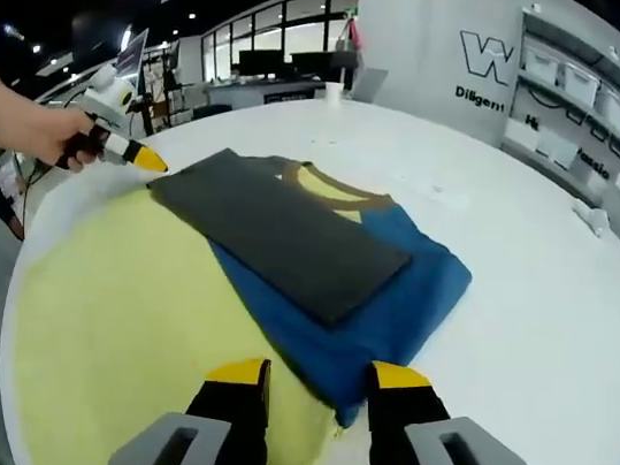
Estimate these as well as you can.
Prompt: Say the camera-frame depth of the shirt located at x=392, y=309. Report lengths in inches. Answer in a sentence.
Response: In camera coordinates, the shirt located at x=392, y=309 has a depth of 5.6 in.

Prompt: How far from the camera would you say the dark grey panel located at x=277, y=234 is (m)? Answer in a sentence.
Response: Seen from the camera, the dark grey panel located at x=277, y=234 lies at a depth of 0.202 m.

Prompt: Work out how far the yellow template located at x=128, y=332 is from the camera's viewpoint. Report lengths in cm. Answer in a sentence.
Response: From the lens, the yellow template located at x=128, y=332 is about 12.5 cm away.

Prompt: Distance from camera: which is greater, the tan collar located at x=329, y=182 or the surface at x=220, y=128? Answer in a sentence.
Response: Comparing the surface at x=220, y=128 and the tan collar located at x=329, y=182, the more distant object is the surface at x=220, y=128.

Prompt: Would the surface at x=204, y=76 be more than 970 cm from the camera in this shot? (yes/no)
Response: No

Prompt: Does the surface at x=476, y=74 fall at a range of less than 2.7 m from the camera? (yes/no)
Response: Yes

